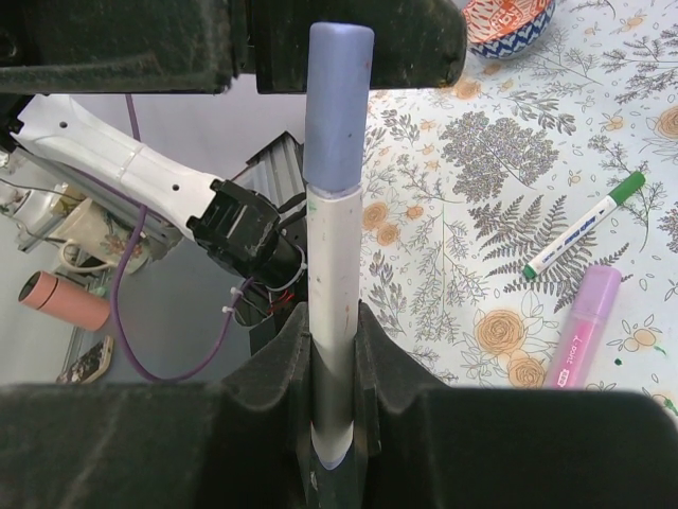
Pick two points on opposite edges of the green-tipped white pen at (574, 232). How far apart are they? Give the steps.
Physical size ~ 12.3 cm
Endpoints: (524, 276), (642, 175)
Size in the image = sqrt((642 - 524)**2 + (276 - 175)**2) = 155 px
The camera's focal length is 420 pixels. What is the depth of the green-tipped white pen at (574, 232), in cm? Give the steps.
Distance from the camera = focal length * physical size / size in the image = 420 * 12.3 / 155 = 33.3 cm
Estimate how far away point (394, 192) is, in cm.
50.3
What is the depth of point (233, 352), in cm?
52.3
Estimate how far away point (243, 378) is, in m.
0.081
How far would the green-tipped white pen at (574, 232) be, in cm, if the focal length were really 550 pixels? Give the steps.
Distance from the camera = focal length * physical size / size in the image = 550 * 12.3 / 155 = 43.6 cm
